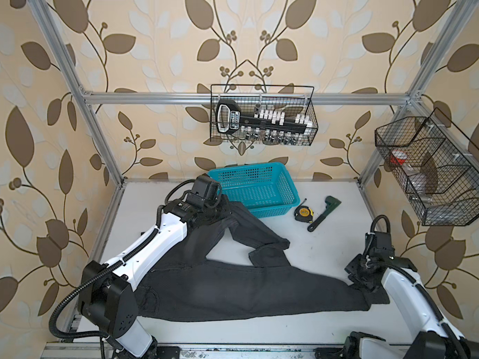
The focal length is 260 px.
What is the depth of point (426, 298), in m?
0.49
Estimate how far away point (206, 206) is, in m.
0.67
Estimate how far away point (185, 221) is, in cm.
56.6
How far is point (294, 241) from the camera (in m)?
1.08
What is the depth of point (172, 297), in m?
0.87
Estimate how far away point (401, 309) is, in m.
0.52
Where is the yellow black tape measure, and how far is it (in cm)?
(303, 213), 107.2 cm
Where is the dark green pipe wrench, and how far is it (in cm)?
(331, 202), 112.8 cm
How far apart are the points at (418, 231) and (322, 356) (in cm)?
56.9
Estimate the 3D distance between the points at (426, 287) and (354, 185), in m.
0.52
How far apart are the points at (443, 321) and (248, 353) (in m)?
0.52
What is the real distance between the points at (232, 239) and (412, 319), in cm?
50.6
